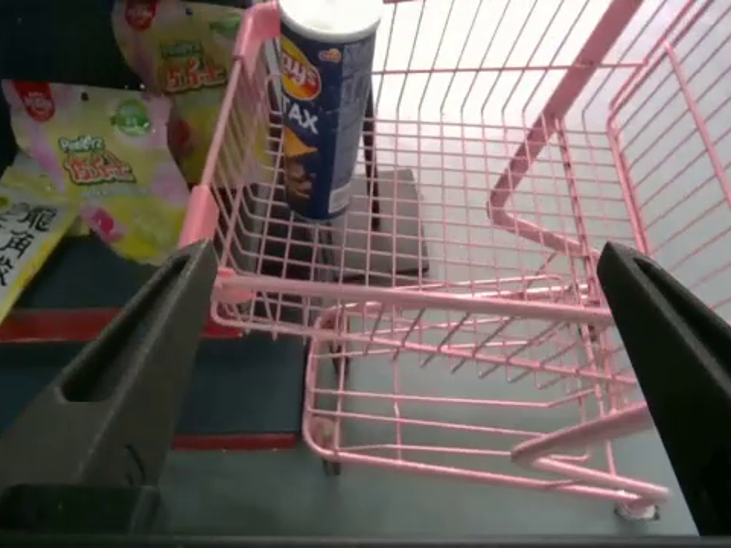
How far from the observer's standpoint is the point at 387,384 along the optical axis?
98.6 cm

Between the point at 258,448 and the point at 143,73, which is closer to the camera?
the point at 143,73

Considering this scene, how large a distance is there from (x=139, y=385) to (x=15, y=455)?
1.9 centimetres

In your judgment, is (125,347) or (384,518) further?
(384,518)

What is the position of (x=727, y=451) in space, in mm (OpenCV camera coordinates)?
(56, 27, 77)

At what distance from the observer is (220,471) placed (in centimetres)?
96.6

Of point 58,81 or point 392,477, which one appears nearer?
point 58,81

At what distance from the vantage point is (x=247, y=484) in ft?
3.132

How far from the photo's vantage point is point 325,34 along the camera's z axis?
32.0 cm

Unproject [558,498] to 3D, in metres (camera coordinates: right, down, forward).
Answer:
(0.357, 0.416, 0.928)

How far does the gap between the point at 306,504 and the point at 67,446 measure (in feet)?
3.140

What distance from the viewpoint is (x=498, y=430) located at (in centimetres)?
93.0

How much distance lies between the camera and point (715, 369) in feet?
0.271

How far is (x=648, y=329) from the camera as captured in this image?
0.103 metres

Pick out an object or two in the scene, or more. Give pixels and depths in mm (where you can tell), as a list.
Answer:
- cart basket (521, 229)
- chip can (325, 99): 365 mm

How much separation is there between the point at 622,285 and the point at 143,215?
51.0 centimetres

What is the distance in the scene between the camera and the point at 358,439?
93.5 centimetres

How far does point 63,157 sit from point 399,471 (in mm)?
762
